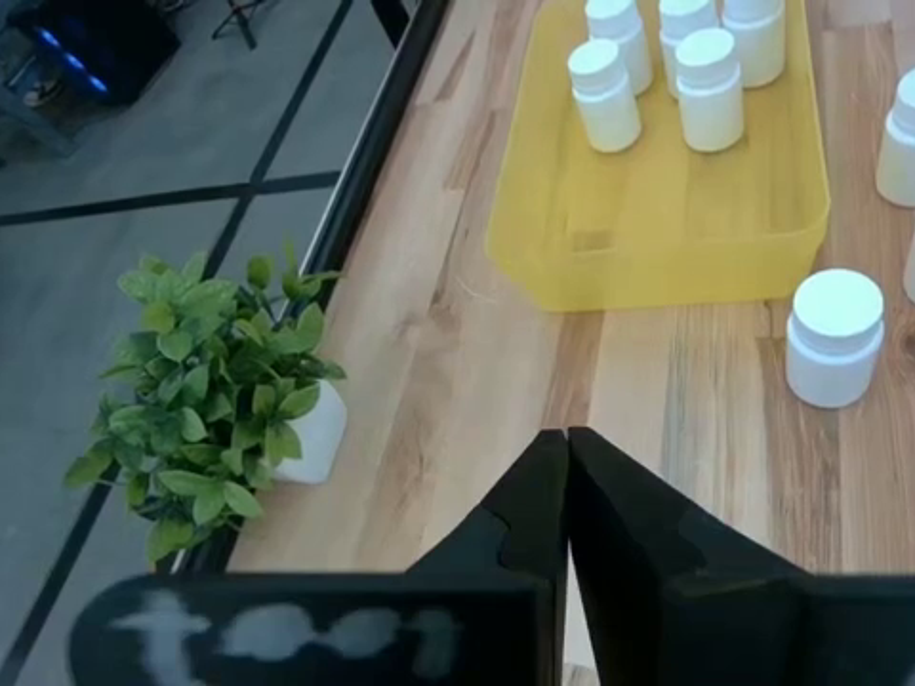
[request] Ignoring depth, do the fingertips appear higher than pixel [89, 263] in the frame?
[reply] No.
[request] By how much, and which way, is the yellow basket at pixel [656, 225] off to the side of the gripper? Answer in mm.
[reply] I'd say 83 mm to the right.
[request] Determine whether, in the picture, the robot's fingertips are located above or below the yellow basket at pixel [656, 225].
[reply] In the picture, the robot's fingertips are below the yellow basket at pixel [656, 225].
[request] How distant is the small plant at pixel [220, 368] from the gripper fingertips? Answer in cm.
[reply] 26.7 cm in a straight line.
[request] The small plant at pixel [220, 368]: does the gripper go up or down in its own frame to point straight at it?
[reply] It's down.
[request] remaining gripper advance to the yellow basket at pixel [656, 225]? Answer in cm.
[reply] 32.0 cm more.
